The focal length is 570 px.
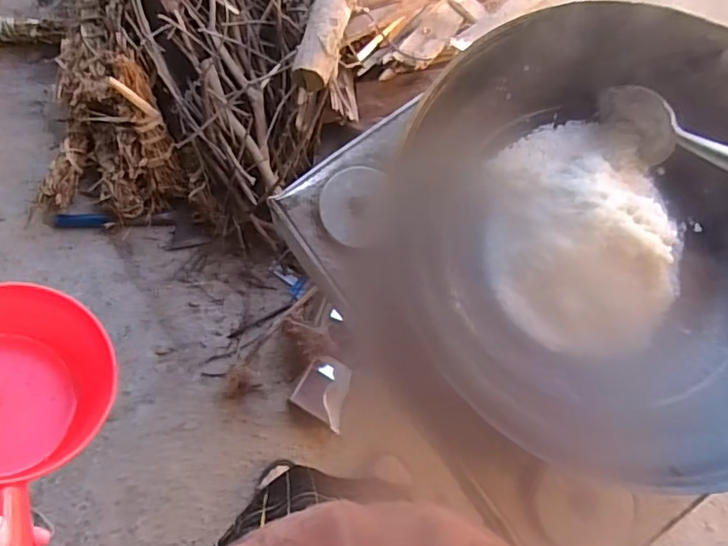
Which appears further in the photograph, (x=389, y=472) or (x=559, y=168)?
(x=389, y=472)

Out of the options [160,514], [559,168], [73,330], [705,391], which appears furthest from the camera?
[160,514]

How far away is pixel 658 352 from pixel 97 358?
620 millimetres

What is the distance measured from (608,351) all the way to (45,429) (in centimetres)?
62.1

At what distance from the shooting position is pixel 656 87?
647 millimetres

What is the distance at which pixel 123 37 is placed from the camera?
1202mm

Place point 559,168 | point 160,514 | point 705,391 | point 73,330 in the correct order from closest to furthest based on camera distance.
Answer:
1. point 73,330
2. point 705,391
3. point 559,168
4. point 160,514

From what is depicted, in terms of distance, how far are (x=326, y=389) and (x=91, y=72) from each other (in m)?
0.893

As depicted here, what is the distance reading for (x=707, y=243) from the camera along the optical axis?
2.391 ft

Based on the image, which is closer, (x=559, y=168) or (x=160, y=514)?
(x=559, y=168)

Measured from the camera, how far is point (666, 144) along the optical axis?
0.699 m

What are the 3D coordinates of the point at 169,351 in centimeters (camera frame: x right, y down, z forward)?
(-44.2, 17.6, 126.3)

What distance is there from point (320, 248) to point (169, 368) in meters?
0.701

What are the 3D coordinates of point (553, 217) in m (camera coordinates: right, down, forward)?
(0.226, -0.068, 0.704)

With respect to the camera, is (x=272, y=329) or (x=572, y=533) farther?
(x=272, y=329)

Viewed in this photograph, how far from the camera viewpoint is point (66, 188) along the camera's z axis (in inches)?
50.70

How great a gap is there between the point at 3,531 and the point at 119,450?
2.821ft

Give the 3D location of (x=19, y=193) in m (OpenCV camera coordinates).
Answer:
(-0.855, -0.196, 1.354)

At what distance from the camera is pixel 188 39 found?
1.186 m

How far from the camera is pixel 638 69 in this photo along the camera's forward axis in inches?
24.45

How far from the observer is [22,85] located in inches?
55.49

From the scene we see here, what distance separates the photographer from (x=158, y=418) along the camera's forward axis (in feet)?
4.041

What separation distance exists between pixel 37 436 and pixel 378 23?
1.008 meters
